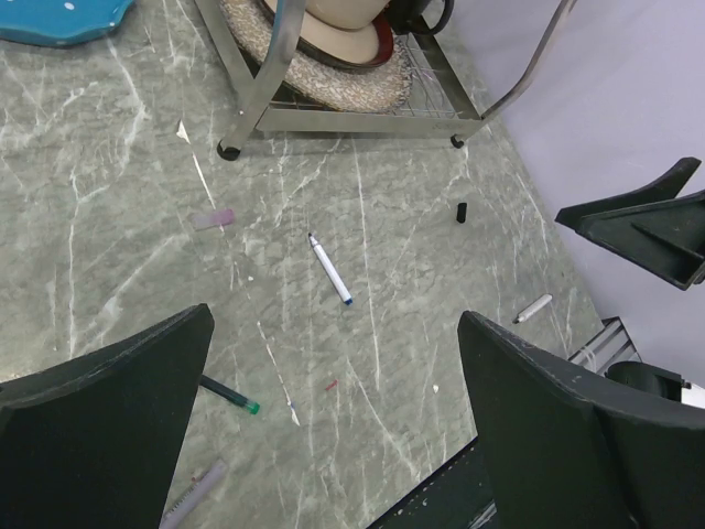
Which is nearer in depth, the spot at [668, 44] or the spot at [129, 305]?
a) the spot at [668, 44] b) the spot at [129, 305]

b

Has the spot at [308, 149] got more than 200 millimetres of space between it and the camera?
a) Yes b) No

a

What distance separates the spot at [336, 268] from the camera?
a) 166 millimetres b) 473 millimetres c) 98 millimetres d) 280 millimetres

b

